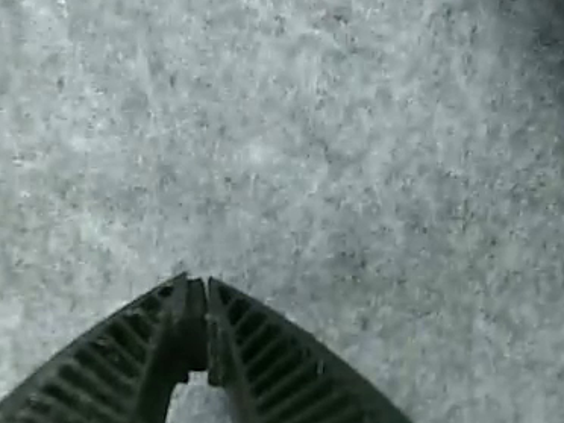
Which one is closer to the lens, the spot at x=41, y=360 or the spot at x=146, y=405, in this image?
The spot at x=146, y=405.
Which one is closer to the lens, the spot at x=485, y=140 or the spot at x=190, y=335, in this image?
The spot at x=190, y=335.
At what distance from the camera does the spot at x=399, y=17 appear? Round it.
6 inches.
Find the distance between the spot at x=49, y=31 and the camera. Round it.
5 inches.
